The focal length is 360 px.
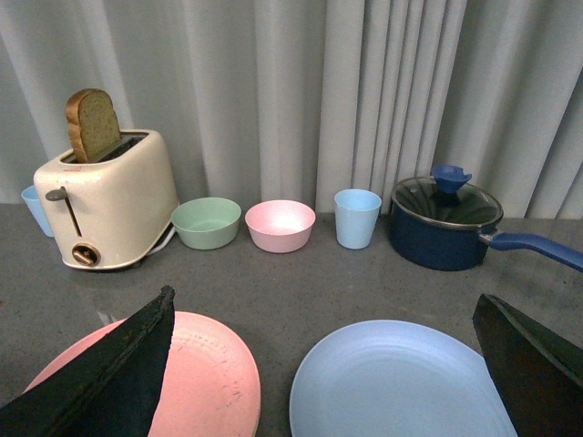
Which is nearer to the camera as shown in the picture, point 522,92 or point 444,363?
point 444,363

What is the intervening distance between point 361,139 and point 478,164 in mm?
226

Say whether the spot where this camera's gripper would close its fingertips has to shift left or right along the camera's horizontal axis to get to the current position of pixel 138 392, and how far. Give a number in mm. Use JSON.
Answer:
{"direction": "left", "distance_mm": 42}

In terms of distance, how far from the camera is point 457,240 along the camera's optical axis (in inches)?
20.67

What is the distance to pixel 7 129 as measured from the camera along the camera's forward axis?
667 millimetres

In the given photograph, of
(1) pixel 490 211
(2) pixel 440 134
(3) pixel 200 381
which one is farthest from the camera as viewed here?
(2) pixel 440 134

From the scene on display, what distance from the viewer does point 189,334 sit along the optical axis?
0.412 meters

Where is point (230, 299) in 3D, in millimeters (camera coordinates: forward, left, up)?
(499, 84, -105)

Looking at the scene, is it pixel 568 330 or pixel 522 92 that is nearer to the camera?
pixel 568 330

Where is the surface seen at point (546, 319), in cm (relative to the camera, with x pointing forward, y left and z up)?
(47.2, -33.4, -12.7)

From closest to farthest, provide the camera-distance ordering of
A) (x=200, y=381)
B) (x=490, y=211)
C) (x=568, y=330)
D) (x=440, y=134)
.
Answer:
(x=200, y=381), (x=568, y=330), (x=490, y=211), (x=440, y=134)

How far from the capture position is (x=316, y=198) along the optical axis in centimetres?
72.1

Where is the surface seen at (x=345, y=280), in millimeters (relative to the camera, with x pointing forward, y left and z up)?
(534, -79, -85)

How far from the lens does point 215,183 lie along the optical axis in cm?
68.6

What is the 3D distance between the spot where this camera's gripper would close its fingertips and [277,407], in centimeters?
31.3

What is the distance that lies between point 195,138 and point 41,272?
331mm

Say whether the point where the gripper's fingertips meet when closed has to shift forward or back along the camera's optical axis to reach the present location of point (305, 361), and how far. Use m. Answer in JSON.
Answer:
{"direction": "forward", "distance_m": 0.287}

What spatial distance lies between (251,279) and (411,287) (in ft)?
0.762

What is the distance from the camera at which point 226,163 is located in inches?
26.50

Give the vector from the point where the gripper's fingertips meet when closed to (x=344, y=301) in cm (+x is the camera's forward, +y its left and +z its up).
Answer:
(39.6, -6.4, -8.5)

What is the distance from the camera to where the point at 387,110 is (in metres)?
0.600

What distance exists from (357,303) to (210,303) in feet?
0.654

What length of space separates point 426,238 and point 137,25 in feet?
1.845

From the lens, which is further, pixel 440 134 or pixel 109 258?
pixel 440 134

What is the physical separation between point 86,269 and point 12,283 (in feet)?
0.326

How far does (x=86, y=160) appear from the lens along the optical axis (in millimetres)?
519

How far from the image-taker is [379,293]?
512 millimetres
